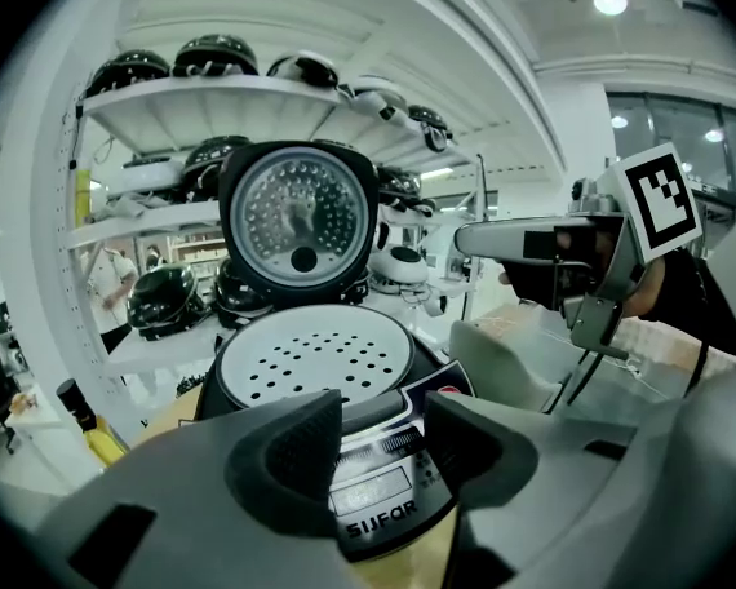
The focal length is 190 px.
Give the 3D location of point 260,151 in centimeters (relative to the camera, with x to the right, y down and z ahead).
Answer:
(-16.2, -21.0, 23.4)

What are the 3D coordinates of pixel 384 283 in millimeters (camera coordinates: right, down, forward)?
(85, -58, 1026)

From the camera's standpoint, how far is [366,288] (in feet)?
3.01

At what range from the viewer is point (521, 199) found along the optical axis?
3.15 metres

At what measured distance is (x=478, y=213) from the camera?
3.738ft

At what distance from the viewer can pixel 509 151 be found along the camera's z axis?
2.32 metres

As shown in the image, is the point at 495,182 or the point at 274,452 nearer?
the point at 274,452

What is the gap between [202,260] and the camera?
3969 mm

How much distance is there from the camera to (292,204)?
0.998 ft

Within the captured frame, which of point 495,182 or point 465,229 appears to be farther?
point 495,182

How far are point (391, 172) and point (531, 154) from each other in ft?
10.06

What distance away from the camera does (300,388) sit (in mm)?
221

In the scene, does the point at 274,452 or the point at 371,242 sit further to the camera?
the point at 371,242

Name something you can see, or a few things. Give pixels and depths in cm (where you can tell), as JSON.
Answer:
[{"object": "white perforated inner plate", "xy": [315, 358], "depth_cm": 27.2}, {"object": "control panel", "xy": [378, 492]}]

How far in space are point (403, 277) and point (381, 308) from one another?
0.21m

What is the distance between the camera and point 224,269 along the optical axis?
0.66 m

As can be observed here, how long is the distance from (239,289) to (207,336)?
0.21m

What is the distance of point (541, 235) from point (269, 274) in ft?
1.19
